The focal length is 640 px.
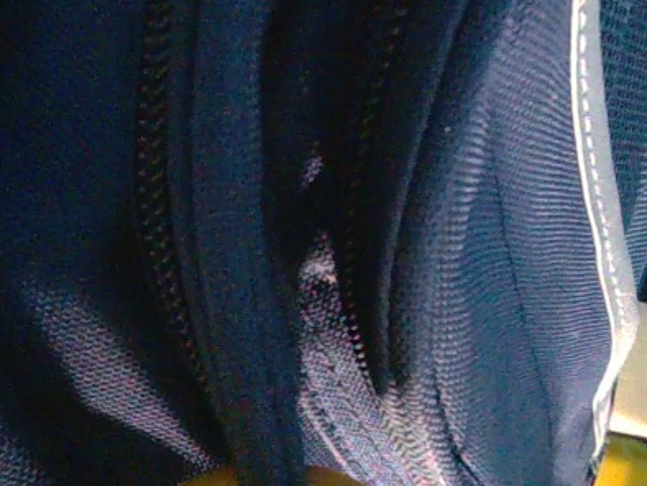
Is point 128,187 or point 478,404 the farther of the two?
point 478,404

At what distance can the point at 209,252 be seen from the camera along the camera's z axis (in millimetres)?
74

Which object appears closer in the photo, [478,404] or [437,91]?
[437,91]

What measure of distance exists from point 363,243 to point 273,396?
0.024 m

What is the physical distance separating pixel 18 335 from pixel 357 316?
0.159 ft

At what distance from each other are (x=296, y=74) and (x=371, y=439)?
0.190 feet

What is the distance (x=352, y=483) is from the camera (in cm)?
8.3

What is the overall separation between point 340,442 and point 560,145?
59mm

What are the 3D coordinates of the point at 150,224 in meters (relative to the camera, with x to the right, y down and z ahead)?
(-0.021, -0.002, 0.077)

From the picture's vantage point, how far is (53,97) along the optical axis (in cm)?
7.9

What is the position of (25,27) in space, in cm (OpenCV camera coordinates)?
(-3.7, -2.7, 7.8)

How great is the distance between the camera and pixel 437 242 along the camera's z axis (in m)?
0.089

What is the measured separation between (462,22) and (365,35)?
0.012 meters

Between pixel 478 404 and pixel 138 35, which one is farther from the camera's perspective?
pixel 478 404

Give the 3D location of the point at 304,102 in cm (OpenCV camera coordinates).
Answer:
(-0.3, -1.8, 8.4)

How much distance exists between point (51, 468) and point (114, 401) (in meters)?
0.017

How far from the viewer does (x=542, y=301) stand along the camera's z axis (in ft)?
0.389

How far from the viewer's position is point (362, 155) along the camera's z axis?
8.5cm

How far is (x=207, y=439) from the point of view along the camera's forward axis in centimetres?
9.5

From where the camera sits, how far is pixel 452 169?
8.6 cm

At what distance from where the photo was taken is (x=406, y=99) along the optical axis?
0.082m
